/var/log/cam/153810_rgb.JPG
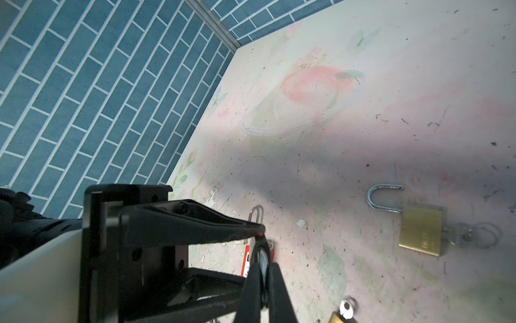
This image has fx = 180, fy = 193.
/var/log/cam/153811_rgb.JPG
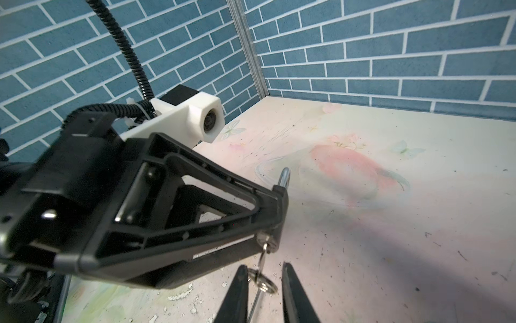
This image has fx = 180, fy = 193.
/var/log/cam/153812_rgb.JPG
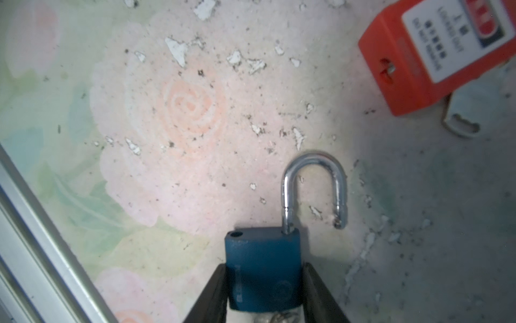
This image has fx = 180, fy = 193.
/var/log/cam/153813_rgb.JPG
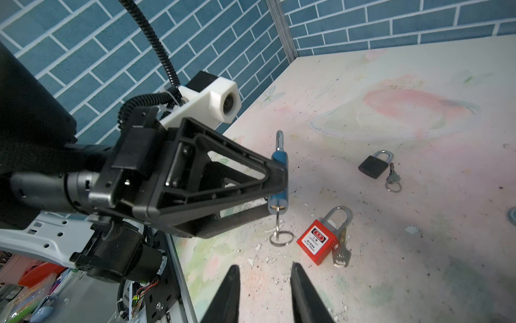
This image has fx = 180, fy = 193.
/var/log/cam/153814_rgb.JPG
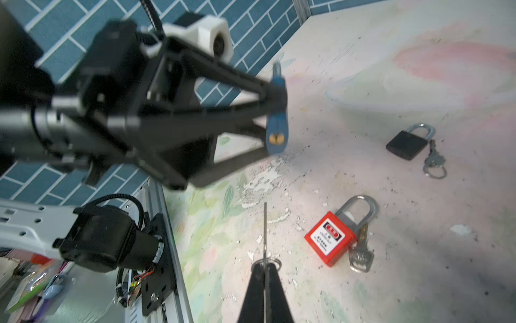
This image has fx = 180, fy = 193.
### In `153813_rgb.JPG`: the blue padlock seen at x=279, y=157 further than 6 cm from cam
yes

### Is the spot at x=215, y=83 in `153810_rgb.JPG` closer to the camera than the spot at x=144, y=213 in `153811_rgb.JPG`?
no

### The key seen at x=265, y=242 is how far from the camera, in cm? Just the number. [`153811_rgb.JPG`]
10.9

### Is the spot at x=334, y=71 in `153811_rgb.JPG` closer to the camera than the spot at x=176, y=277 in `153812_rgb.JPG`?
no

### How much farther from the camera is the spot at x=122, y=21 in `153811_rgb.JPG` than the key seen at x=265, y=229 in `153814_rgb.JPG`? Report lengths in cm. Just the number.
19.2

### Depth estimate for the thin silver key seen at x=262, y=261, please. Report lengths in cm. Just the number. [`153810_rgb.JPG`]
9.4

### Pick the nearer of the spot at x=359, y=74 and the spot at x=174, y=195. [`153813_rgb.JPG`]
spot at x=174, y=195

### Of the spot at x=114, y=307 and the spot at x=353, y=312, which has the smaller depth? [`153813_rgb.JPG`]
spot at x=353, y=312

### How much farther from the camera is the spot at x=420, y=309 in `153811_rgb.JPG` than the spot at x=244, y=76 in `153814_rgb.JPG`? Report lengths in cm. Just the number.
6.3

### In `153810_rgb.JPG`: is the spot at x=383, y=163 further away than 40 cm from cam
no

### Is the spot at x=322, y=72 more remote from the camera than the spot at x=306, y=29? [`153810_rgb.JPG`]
no

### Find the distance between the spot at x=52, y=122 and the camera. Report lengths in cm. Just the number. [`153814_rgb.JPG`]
11.1

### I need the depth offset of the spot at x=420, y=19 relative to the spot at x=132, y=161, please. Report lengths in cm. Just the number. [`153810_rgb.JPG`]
-40.2

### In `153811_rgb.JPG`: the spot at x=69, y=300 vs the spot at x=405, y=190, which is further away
spot at x=69, y=300

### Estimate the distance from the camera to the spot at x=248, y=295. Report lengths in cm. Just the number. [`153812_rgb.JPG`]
8.7

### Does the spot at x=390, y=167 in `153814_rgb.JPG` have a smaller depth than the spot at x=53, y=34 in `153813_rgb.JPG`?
yes

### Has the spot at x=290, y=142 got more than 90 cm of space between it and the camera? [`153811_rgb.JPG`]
no

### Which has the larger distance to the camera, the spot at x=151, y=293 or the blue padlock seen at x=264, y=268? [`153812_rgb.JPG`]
spot at x=151, y=293

